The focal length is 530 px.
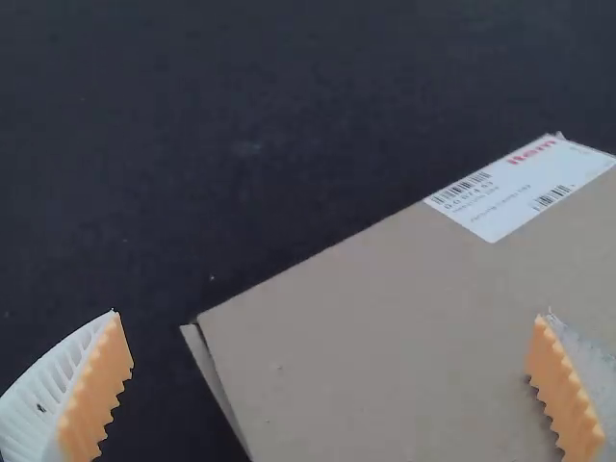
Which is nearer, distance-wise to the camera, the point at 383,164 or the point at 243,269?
the point at 243,269

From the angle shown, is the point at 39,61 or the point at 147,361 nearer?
the point at 147,361

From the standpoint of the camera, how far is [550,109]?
32.6 cm

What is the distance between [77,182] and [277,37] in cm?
16.7

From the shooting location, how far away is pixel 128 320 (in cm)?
26.8

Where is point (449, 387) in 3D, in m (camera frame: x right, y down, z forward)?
(0.034, 0.042, 0.143)

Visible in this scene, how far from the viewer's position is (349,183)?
0.300 metres

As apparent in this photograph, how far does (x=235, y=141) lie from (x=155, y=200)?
0.059 meters

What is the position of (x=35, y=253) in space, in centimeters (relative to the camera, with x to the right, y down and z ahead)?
(-18.3, 0.8, 28.0)

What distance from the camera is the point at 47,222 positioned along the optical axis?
0.944 feet

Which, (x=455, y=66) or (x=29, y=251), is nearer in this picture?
(x=29, y=251)

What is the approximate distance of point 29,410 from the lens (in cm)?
8.5

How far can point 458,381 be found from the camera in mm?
144

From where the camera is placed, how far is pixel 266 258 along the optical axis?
0.283m

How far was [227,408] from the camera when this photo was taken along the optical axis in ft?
0.535

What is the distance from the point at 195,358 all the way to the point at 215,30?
257mm

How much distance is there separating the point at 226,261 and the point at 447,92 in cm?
17.5

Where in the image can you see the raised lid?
(385, 337)
